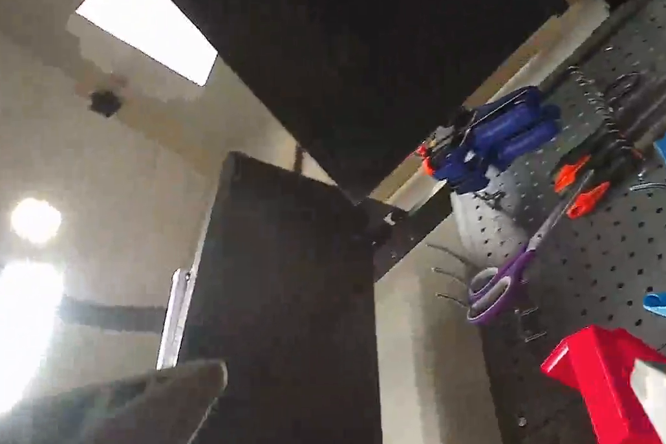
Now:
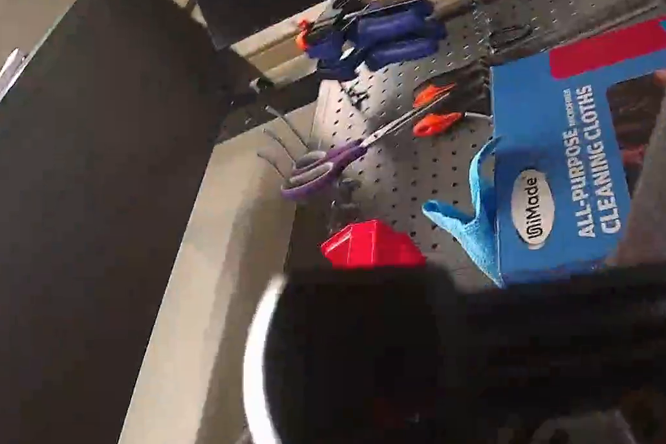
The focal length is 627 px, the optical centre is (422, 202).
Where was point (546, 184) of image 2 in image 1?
out of view
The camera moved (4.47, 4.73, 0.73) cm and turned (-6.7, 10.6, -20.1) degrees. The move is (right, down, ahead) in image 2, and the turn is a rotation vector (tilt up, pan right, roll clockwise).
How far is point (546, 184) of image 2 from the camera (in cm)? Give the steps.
Same point in image 1: out of view, so can't triangulate
Estimated depth ≈ 34.8 cm
